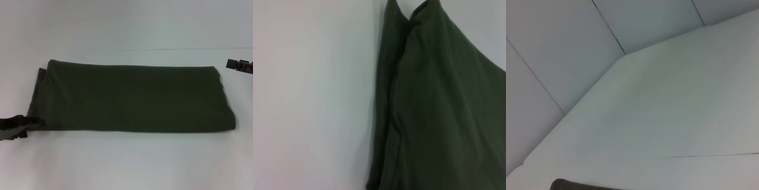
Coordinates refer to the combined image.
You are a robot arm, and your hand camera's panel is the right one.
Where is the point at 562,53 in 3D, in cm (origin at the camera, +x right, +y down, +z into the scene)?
(-24.3, -14.4, 112.3)

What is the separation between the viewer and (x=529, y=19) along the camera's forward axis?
1.047 meters

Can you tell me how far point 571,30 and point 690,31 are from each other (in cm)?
41.8

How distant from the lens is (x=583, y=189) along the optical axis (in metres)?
0.623

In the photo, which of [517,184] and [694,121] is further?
[517,184]

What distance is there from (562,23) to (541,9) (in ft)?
0.284

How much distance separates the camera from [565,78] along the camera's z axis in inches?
44.23

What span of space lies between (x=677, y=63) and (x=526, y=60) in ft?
1.562

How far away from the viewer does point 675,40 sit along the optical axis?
109.4cm

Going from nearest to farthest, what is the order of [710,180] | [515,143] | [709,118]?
[710,180] < [709,118] < [515,143]

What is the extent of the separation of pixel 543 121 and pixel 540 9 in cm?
37.0

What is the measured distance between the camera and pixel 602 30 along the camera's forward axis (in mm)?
1252

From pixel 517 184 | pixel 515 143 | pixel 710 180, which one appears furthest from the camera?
pixel 515 143

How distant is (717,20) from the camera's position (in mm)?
1007

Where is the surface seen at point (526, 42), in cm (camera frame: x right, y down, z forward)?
(-33.9, -16.9, 103.1)

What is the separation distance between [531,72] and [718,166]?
0.735 metres

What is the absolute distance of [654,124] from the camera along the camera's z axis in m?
0.691

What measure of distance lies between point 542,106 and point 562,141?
0.629ft

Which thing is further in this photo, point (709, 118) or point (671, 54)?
point (671, 54)

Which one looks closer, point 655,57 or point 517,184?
point 517,184

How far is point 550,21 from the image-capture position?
3.612 feet

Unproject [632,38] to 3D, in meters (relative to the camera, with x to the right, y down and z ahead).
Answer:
(0.001, -0.217, 1.238)

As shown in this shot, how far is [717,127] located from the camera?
55.6 cm
